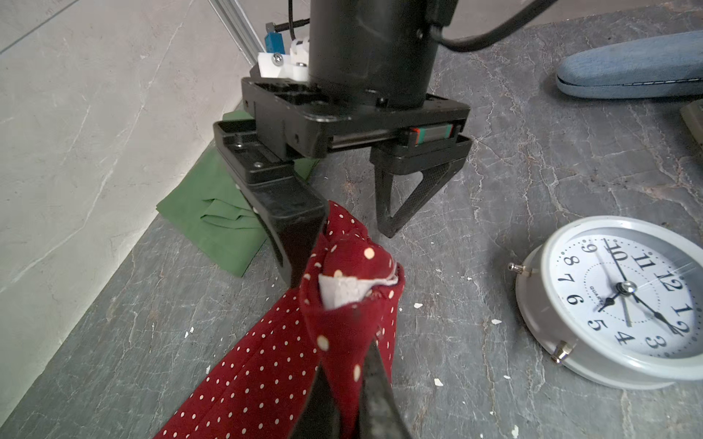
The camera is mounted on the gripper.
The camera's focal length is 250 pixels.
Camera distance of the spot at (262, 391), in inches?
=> Its depth is about 7.9 inches.
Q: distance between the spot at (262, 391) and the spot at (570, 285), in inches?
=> I'd say 9.0 inches.
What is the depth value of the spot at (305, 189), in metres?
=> Somewhere near 0.103 metres.
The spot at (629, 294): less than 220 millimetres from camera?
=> Yep.
